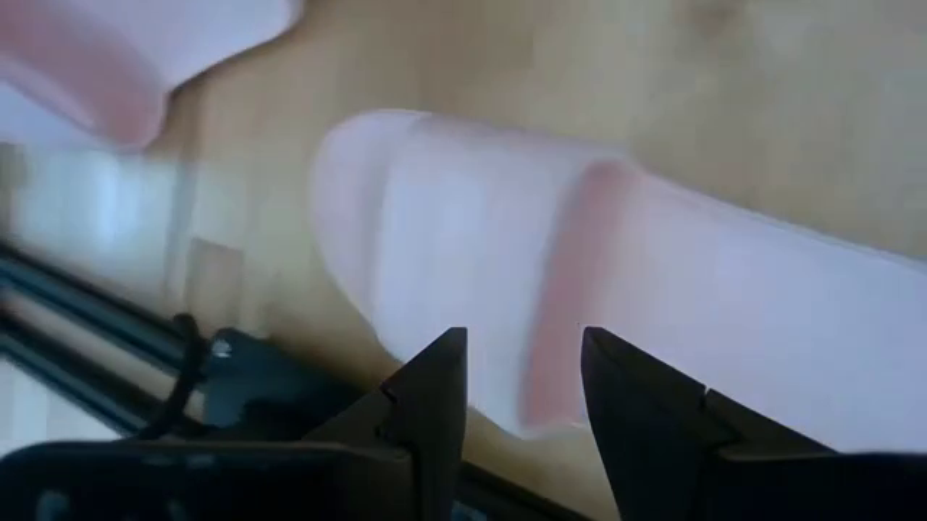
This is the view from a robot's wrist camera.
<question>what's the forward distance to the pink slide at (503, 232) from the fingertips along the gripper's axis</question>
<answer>Roughly 0.063 metres.</answer>
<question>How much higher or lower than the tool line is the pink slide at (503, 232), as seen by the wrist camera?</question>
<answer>A correction of 0.010 metres up.</answer>
